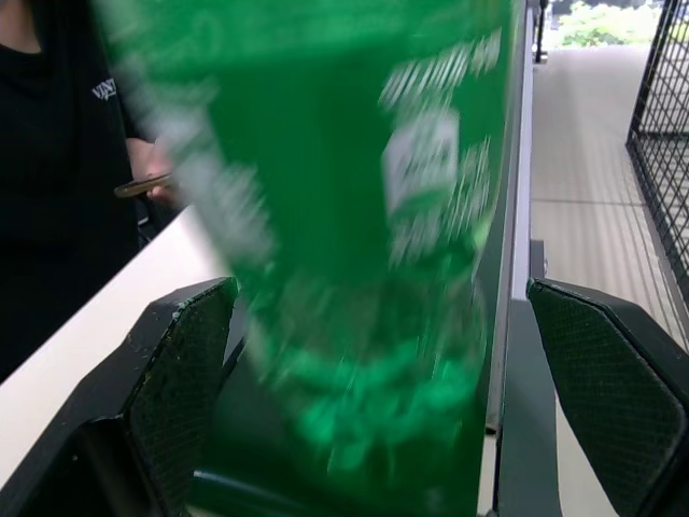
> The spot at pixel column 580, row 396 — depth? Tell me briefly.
The distance from the camera to the spot at pixel column 580, row 396 is 3.1 inches.
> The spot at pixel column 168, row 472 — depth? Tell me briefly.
The distance from the camera to the spot at pixel column 168, row 472 is 2.6 inches.
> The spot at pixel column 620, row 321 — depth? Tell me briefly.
The distance from the camera to the spot at pixel column 620, row 321 is 2.8 inches.
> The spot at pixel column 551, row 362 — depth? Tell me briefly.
The distance from the camera to the spot at pixel column 551, row 362 is 3.6 inches.
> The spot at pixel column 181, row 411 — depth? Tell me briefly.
The distance from the camera to the spot at pixel column 181, row 411 is 2.8 inches.
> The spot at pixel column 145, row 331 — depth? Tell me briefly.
The distance from the camera to the spot at pixel column 145, row 331 is 2.7 inches.
